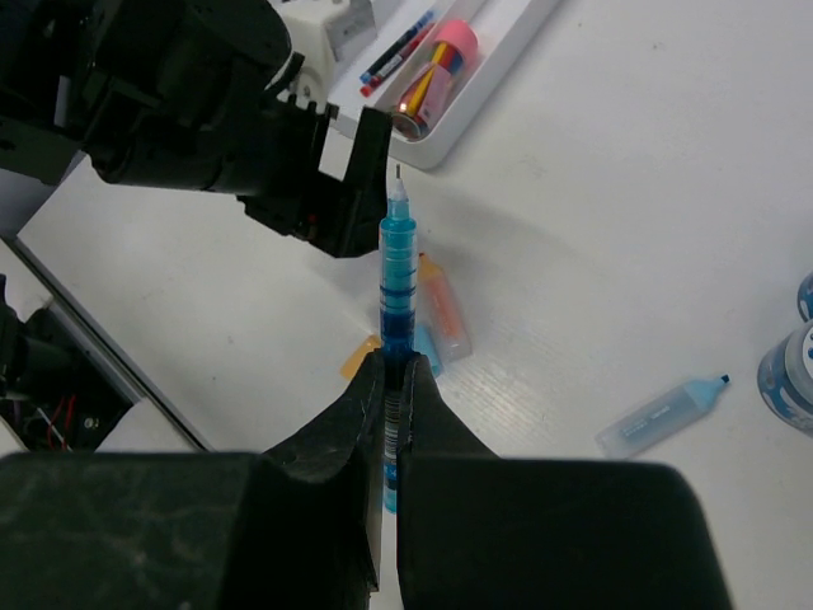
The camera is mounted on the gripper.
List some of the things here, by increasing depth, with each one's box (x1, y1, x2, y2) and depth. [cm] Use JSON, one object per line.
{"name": "blue marker", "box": [380, 165, 418, 512], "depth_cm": 12.4}
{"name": "blue marker", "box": [597, 375, 729, 460], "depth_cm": 35.0}
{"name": "orange highlighter", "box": [418, 253, 473, 363], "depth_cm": 43.2}
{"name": "pink cap bottle", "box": [393, 19, 479, 140], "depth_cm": 47.5}
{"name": "white plastic tray", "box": [329, 0, 560, 169], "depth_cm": 52.7}

